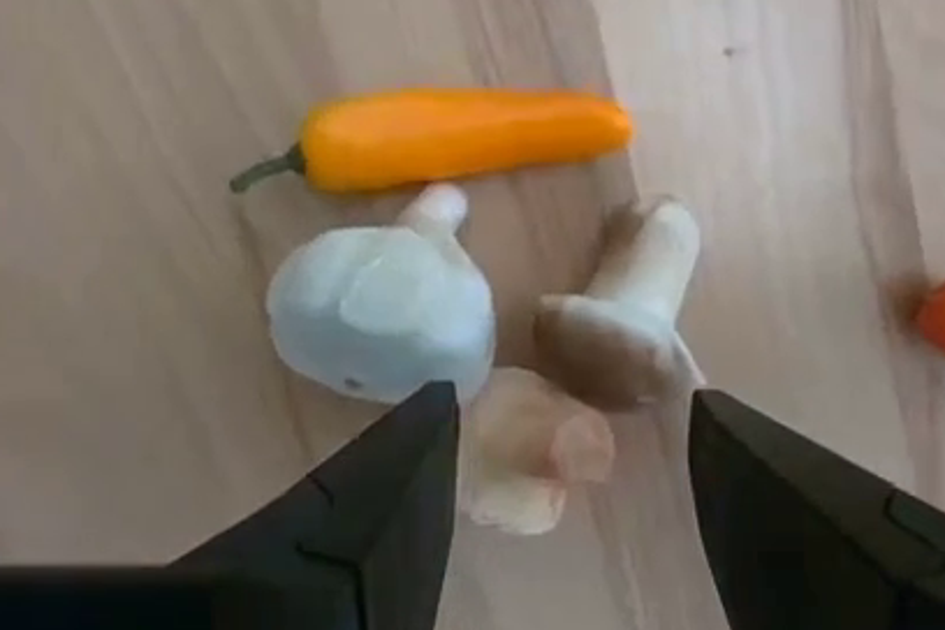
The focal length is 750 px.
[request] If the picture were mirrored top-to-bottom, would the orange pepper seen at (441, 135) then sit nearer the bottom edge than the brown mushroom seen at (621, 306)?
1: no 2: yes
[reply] 2
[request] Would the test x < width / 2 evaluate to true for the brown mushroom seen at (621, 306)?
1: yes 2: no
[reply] 2
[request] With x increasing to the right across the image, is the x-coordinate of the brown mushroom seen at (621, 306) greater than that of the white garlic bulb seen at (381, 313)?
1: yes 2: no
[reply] 1
